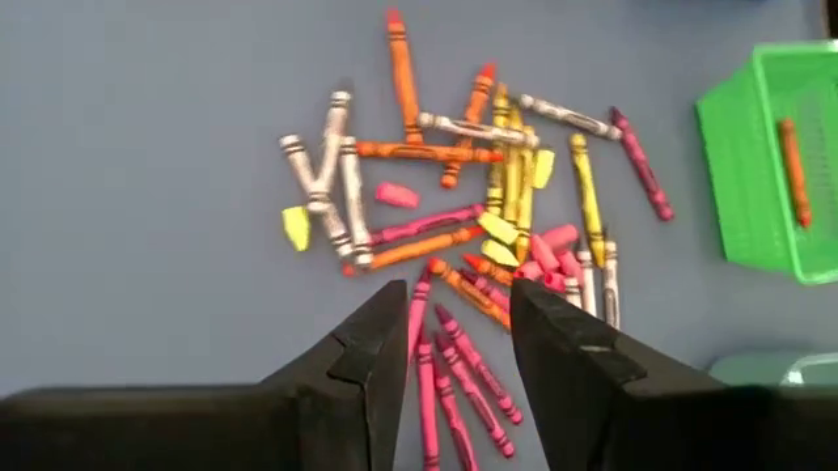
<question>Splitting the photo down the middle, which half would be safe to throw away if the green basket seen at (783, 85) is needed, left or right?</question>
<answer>left</answer>
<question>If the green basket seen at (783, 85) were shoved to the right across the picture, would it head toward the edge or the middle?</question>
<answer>the edge</answer>
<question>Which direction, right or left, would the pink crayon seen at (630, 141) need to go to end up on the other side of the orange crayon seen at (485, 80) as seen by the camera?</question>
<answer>left</answer>
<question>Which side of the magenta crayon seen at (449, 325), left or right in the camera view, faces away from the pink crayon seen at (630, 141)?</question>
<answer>left</answer>
